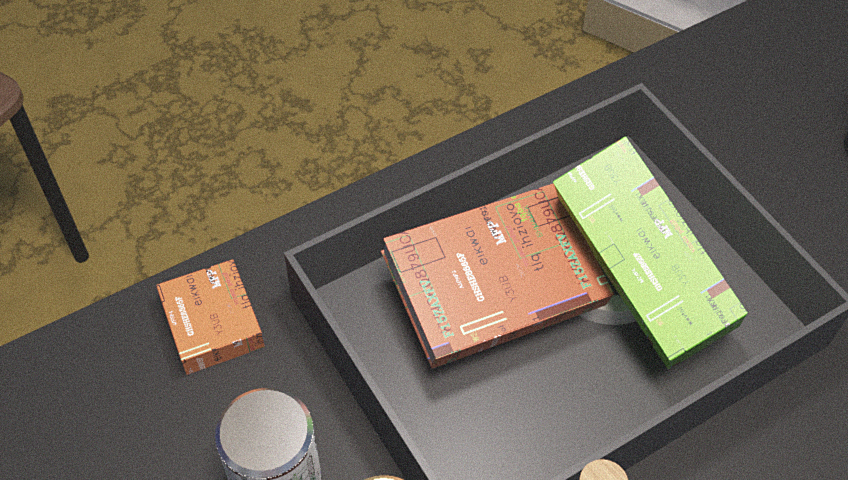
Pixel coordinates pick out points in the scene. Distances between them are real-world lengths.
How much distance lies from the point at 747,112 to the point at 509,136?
26.0 centimetres

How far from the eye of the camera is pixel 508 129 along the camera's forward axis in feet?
3.665

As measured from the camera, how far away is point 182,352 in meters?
0.929

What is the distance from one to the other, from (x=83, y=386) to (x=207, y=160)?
126.7 cm

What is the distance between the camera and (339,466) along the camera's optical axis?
900 mm

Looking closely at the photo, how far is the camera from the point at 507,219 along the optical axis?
3.142ft

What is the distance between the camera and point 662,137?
3.460ft

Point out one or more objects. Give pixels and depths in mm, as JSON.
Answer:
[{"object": "can", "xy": [267, 438], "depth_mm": 796}]

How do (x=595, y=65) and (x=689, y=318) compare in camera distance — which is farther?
(x=595, y=65)

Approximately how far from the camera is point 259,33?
2.373 metres

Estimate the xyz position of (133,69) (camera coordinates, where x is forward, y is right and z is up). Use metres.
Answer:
(2.305, -0.634, 0.372)

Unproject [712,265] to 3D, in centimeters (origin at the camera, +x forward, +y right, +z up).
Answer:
(88.3, 24.1, -2.1)

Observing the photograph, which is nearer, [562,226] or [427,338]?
[427,338]

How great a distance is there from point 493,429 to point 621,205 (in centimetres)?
22.3

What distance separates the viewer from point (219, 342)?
0.936m

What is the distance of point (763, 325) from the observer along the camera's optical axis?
0.982 metres

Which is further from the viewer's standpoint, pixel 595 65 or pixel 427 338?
pixel 595 65

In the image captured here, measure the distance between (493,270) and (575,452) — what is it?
172 mm
